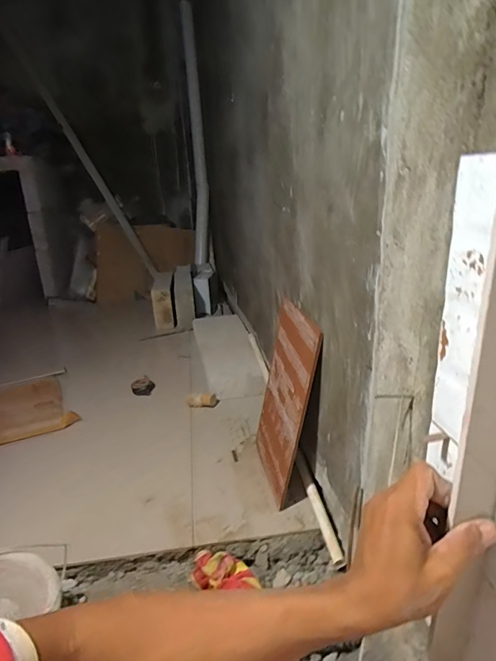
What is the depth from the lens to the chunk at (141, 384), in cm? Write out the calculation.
Edge pixels: (130, 386), (155, 386)
Real size across the view ≈ 8.5 cm
Apparent size = 155 - 130 = 25 px
Focal length ≈ 420 px
Distance from the camera = focal length · real size / apparent size = 420 · 8.5 / 25 = 142.8 cm
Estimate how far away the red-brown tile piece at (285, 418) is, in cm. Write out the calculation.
Edge pixels: (307, 316), (274, 500)
Real size across the view ≈ 41.3 cm
Apparent size = √((307 - 274)² + (500 - 316)²) = 187 px
Distance from the camera = focal length · real size / apparent size = 420 · 41.3 / 187 = 92.8 cm
